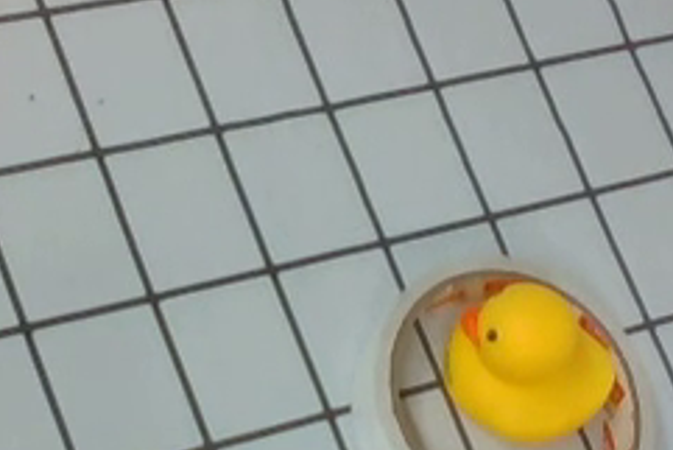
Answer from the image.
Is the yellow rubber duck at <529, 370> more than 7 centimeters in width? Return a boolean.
false
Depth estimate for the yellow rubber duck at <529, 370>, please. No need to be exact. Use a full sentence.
From the lens, the yellow rubber duck at <529, 370> is about 48 centimeters away.
